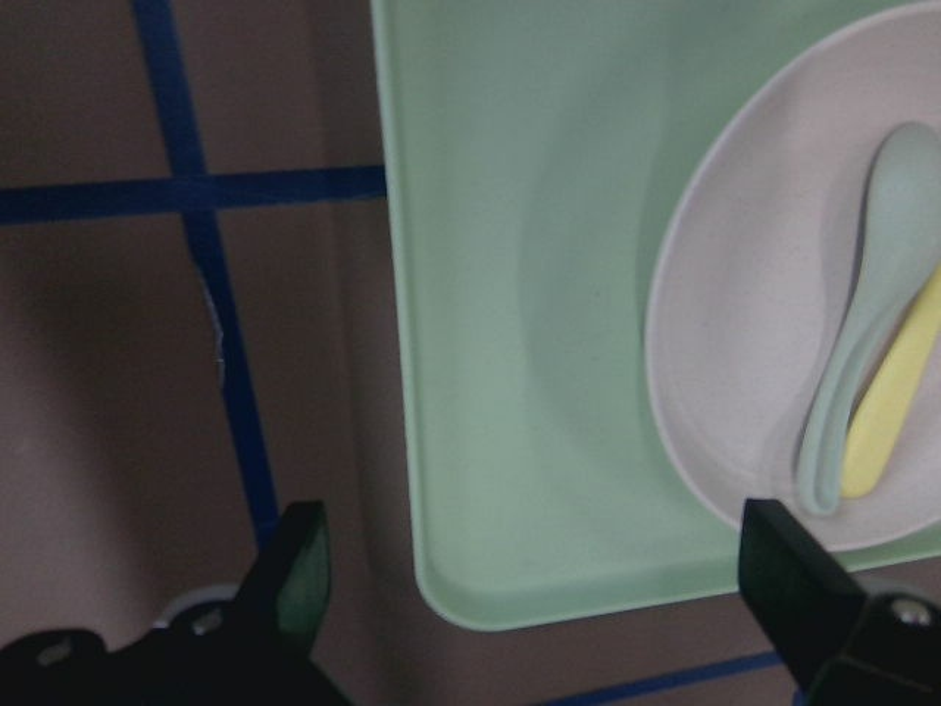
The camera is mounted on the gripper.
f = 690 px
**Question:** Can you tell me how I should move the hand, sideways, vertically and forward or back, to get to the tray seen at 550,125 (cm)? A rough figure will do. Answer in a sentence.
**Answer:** Relative to the gripper's fingertips, the tray seen at 550,125 is positioned 1 cm to the right, 9 cm up and 7 cm forward.

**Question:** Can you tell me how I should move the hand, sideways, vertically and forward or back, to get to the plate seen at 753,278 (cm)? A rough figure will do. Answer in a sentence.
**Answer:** Relative to the gripper's fingertips, the plate seen at 753,278 is positioned 8 cm to the right, 5 cm up and 10 cm forward.

